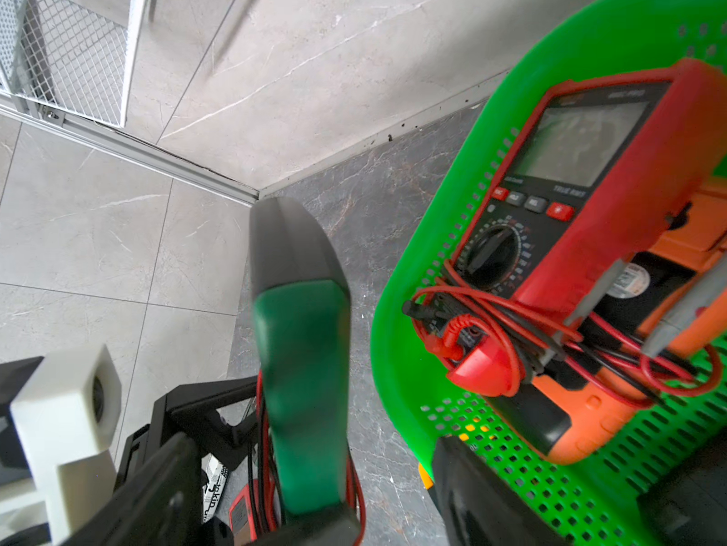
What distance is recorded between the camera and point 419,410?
221 millimetres

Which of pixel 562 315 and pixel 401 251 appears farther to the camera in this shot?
pixel 401 251

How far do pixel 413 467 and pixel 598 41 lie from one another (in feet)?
1.074

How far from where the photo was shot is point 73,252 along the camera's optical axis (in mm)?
498

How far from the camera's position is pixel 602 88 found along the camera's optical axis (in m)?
0.175

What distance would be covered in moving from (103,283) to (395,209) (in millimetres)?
573

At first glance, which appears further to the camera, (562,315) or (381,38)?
(381,38)

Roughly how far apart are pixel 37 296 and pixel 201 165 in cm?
37.8

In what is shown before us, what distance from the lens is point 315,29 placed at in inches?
11.72

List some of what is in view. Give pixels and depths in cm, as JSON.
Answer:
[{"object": "red meter", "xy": [584, 189], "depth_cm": 16.7}]

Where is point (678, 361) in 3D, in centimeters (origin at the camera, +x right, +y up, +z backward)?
(15.3, -4.1, -17.5)

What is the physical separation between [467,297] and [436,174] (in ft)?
0.655

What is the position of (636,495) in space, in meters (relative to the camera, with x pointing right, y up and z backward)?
(0.148, -0.114, -0.192)

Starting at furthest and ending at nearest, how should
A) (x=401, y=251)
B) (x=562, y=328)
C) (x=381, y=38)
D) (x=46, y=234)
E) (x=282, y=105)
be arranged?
(x=46, y=234) > (x=282, y=105) > (x=401, y=251) > (x=381, y=38) > (x=562, y=328)

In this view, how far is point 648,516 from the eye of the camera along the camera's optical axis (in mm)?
182

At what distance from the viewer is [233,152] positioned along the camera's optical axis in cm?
55.9

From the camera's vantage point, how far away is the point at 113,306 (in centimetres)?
54.3

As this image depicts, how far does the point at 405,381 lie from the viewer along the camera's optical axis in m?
0.231
